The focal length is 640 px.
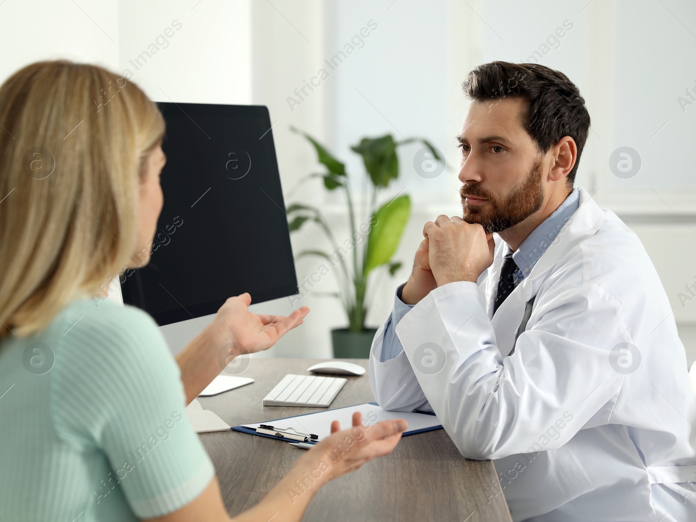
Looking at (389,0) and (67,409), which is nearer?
(67,409)

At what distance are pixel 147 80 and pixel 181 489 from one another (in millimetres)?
2468

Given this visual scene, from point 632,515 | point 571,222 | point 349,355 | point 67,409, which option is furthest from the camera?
point 349,355

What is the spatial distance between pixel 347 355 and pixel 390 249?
61cm

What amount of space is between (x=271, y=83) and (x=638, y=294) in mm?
2998

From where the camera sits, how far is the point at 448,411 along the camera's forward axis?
1045 millimetres

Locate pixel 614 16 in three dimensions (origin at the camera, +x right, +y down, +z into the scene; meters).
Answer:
(1.52, -1.40, 3.68)

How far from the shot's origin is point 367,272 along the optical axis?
3338 millimetres

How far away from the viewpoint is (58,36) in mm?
2080

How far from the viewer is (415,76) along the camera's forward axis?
382 cm

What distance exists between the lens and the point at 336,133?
3.92m

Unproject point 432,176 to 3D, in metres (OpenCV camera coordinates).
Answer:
(0.52, -0.52, 3.94)

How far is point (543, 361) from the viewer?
106 centimetres

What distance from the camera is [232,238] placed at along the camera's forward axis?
4.24ft

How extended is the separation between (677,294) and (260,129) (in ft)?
10.3

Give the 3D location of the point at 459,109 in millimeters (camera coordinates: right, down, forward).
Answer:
(662, -898, 3803)

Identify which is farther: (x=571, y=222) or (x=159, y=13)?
(x=159, y=13)

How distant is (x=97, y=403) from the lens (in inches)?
22.6

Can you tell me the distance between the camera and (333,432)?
78 cm

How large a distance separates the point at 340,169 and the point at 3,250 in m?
2.74

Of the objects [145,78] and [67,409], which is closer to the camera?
[67,409]

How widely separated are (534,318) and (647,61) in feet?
10.3

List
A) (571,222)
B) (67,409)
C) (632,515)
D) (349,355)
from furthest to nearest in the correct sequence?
(349,355), (571,222), (632,515), (67,409)
